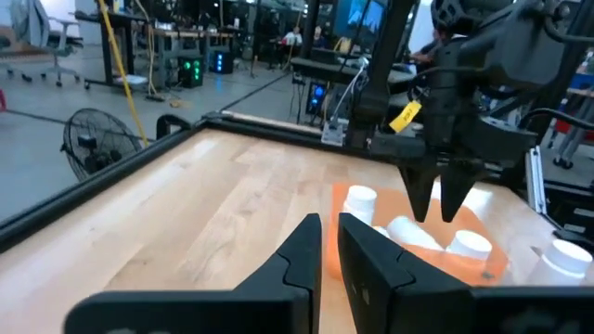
Input: From this vantage point, how far off is the point at column 52, row 230?
1. 17 cm
2. 33 cm
Output: 2
Input: Estimate the distance that separates the point at column 29, row 141 and the point at column 56, row 70.
1. 382 cm
2. 202 cm
Output: 2
Input: Which object has the greater depth, the point at column 56, row 70 or the point at column 531, row 206?
1. the point at column 531, row 206
2. the point at column 56, row 70
Output: 2
Input: Is it more than 30 cm from the camera to the point at column 183, row 136?
1. Yes
2. No
Output: 1
Input: What's the distance to the point at column 29, row 141 from the camera position?
1. 349 cm
2. 229 cm
Output: 2
Input: Compute the depth of the point at column 222, row 19 in camera coordinates.
1. 2068 cm
2. 435 cm
3. 949 cm
4. 200 cm
Output: 2
Input: how far away is the point at column 183, row 136 from the point at column 52, row 230
1. 33 cm
2. 59 cm
Output: 1
Input: How far away from the viewer does the point at column 166, row 69 sit?
1. 406 cm
2. 209 cm
Output: 1
